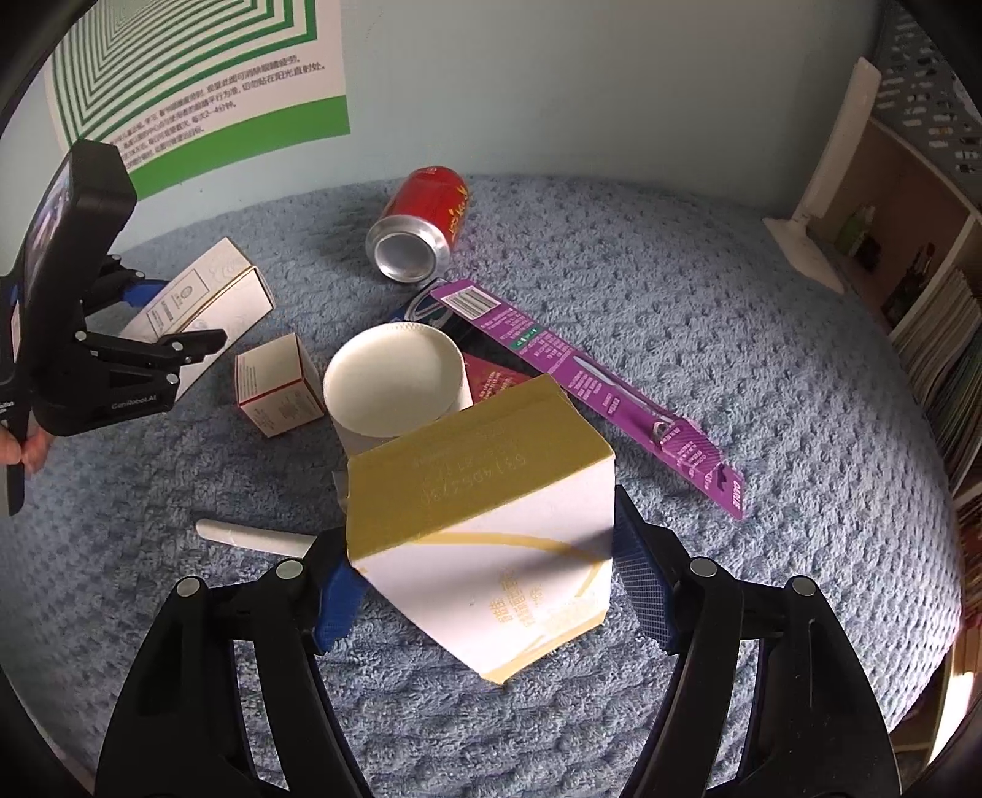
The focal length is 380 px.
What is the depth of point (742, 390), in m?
0.243
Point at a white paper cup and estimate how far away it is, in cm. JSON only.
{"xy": [397, 378], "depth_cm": 13.2}
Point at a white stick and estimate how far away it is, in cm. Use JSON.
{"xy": [288, 544], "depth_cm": 16.7}
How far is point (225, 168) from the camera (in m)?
0.316
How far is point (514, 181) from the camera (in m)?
0.389
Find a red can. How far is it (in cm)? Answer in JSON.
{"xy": [410, 242], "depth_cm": 24.6}
